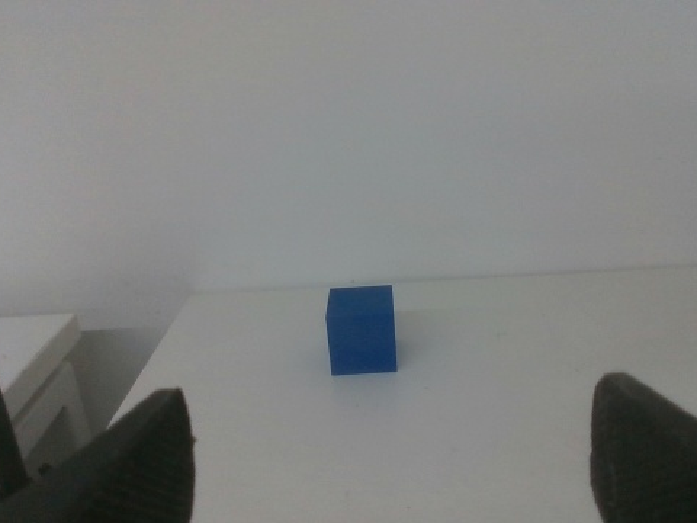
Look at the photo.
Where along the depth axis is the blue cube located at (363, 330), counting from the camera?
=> Maybe 49cm.
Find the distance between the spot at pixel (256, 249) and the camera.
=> About 66cm.
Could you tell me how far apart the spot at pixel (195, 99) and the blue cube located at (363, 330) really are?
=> approx 27cm
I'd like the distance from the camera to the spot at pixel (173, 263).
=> About 67cm.
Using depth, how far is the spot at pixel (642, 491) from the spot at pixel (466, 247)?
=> About 55cm apart.
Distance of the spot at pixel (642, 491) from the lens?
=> That's 10cm.
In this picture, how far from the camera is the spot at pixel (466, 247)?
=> Roughly 64cm.
